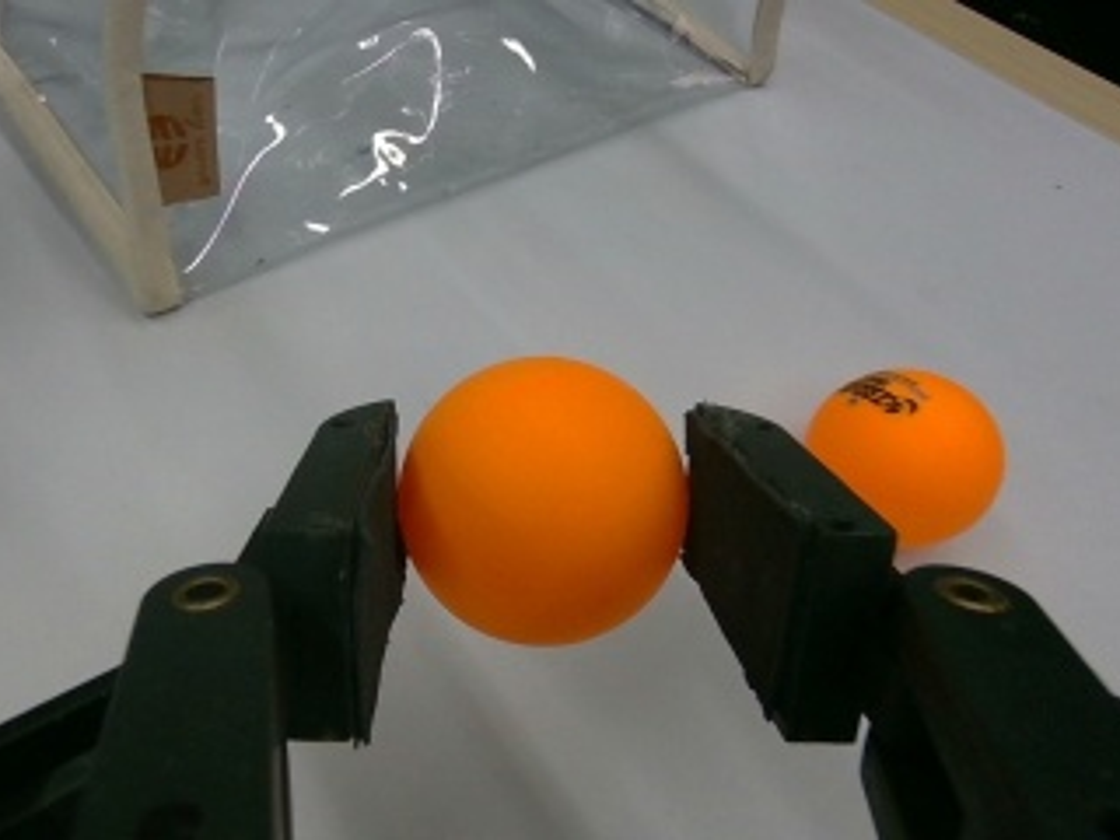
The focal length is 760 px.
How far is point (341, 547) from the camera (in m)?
0.069
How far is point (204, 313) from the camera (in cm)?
20.7
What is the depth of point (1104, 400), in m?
0.212
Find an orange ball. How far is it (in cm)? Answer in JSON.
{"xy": [540, 498], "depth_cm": 7.5}
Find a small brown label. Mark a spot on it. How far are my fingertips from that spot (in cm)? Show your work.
Where the fingertips would meet: at (541, 463), depth ≈ 11.2 cm
Small brown label: at (176, 96), depth ≈ 18.3 cm
Forward = object depth - fingertip depth = 18.3 - 11.2 = 7.1 cm
Right of the fingertips ≈ -8.2 cm
Down from the fingertips ≈ -8.4 cm
Straight-line distance = √(forward² + right² + down²) = √(7.1² + (-8.2)² + (-8.4)²) = 13.7 cm
